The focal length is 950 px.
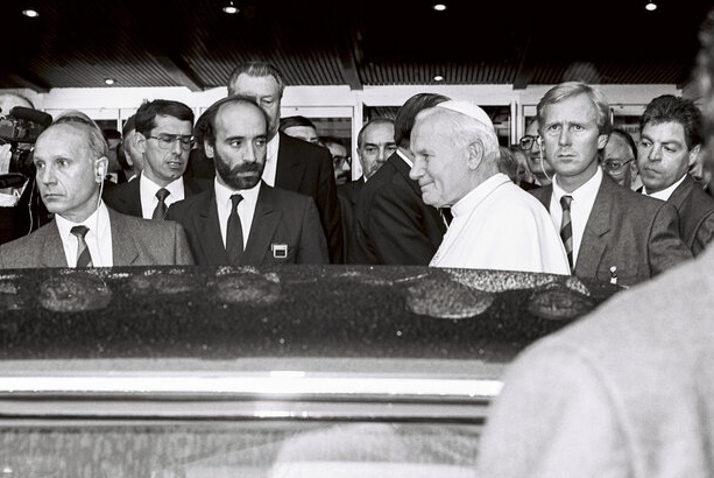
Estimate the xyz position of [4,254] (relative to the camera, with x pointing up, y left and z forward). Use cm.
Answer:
(-5, 116, 310)

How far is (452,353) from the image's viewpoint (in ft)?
3.79

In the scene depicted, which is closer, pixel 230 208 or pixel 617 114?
pixel 230 208

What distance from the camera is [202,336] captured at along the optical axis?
1.19 m

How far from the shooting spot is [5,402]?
114cm

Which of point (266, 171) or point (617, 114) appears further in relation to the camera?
point (617, 114)

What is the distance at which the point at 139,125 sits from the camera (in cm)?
448

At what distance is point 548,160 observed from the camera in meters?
3.60

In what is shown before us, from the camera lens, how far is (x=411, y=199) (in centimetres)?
376

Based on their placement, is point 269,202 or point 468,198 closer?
point 468,198

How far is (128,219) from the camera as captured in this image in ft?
10.6

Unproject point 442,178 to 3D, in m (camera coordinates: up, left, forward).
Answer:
(0.20, -0.28, 3.08)

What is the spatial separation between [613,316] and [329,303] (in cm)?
65

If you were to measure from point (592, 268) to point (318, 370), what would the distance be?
2234 millimetres

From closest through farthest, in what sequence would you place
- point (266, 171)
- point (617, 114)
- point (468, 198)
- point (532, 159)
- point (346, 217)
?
1. point (468, 198)
2. point (266, 171)
3. point (346, 217)
4. point (532, 159)
5. point (617, 114)

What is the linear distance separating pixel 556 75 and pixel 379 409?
15.5 meters

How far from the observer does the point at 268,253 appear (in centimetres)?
355

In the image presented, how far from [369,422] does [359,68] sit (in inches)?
576

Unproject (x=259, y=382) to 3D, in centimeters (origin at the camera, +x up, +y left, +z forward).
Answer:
(-17, 12, 112)

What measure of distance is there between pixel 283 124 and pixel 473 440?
5214mm

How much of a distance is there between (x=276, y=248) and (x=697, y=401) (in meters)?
2.91

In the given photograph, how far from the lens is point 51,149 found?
3.27m

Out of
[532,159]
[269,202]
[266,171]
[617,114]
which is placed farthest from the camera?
[617,114]
